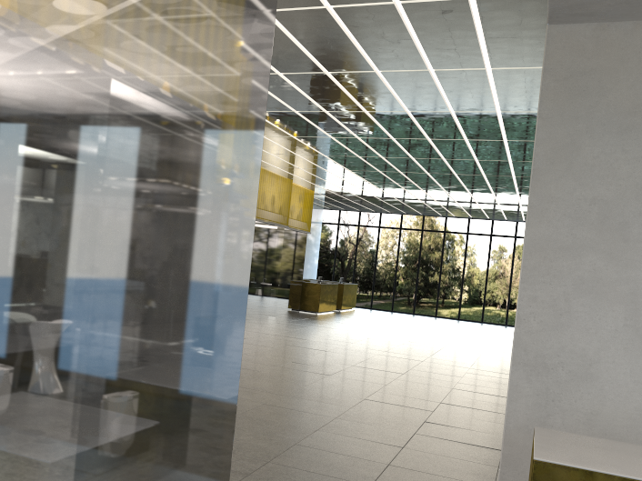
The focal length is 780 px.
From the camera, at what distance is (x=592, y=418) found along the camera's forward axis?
31.0ft

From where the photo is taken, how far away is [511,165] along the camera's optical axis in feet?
85.1

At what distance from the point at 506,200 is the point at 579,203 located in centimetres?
2728

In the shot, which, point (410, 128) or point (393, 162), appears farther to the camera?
point (393, 162)

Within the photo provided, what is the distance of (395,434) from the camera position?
12.5m

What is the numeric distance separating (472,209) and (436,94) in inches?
1061

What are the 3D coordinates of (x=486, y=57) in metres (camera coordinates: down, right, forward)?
(-2.86, 2.48, 13.53)

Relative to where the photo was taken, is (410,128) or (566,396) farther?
(410,128)

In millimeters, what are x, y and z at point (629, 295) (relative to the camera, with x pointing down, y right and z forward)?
(598, 3109, 9444)

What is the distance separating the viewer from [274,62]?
14001 millimetres

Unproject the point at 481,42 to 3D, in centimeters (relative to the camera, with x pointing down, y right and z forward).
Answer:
(-291, 225, 1266)

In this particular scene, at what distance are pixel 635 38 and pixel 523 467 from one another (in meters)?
4.78

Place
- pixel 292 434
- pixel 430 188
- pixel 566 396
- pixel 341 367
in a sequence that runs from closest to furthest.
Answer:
pixel 566 396, pixel 292 434, pixel 341 367, pixel 430 188

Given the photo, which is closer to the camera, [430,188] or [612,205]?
[612,205]

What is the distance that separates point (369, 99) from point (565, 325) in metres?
8.38

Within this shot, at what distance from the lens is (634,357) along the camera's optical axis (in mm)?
9403

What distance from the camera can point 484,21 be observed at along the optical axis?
11465 millimetres

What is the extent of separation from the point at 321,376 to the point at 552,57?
9686mm

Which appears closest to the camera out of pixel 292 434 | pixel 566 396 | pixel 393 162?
pixel 566 396

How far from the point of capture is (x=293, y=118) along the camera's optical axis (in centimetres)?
1945

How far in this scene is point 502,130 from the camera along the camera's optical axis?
19980mm

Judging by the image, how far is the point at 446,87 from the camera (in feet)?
50.9

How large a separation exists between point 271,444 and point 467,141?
43.0ft
